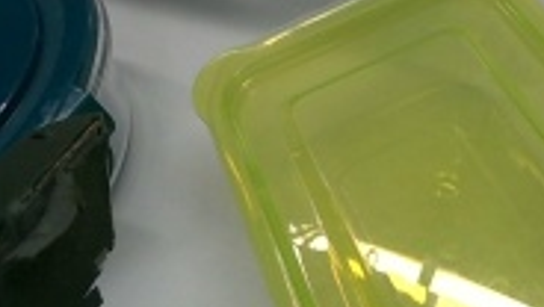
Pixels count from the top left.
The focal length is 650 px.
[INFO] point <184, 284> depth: 236 mm
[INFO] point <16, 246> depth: 73 mm
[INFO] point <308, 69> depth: 210 mm
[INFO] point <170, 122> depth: 276 mm
